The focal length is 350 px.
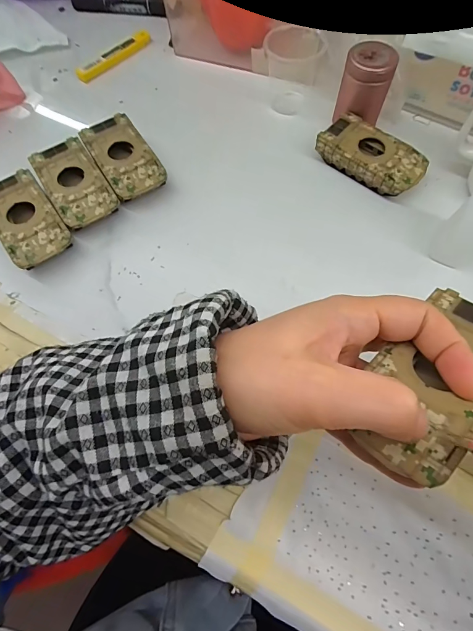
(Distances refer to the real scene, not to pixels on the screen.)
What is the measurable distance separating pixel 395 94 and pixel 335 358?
33.0cm

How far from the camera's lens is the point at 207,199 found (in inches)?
12.54

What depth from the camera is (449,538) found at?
218 mm

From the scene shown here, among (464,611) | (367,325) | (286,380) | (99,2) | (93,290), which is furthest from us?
(99,2)

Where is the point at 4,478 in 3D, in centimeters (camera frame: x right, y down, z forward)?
(-11.0, 7.7, 16.4)

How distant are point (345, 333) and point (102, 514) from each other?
0.158m

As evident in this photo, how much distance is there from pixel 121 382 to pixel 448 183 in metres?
0.344

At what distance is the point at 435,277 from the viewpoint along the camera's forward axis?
0.297 meters

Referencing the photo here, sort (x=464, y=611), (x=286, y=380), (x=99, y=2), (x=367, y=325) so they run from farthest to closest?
(x=99, y=2)
(x=464, y=611)
(x=367, y=325)
(x=286, y=380)

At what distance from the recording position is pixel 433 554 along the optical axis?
0.215 m

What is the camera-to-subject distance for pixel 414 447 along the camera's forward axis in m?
0.141

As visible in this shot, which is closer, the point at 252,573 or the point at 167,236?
the point at 252,573

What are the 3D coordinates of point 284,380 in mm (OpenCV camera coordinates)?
(17, 23, 125)

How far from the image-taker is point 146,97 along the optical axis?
38.8cm

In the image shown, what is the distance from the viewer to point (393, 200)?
32.1 cm

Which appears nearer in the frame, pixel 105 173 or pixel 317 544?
pixel 317 544

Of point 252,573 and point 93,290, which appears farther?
point 93,290

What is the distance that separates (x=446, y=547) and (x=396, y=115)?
381 mm

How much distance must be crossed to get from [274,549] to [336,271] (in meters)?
0.217

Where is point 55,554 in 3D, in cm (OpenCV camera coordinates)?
(-10.3, 13.6, 19.8)

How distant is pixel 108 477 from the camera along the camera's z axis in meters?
0.140

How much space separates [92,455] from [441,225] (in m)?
0.315

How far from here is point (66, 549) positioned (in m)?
0.204
